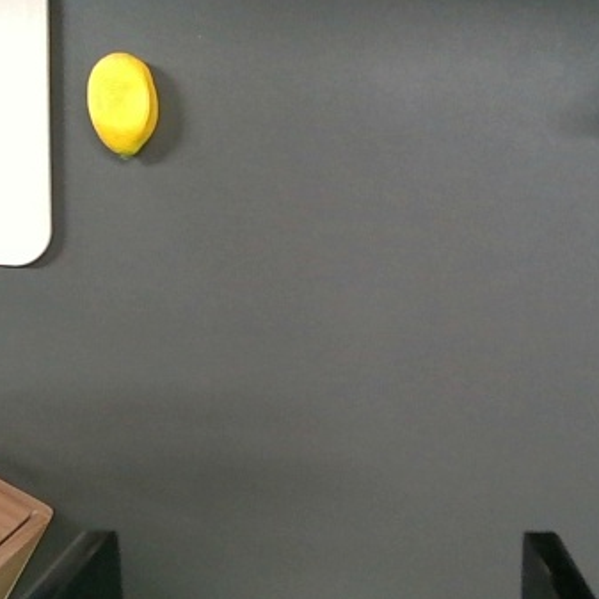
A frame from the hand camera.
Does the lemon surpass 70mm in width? No.
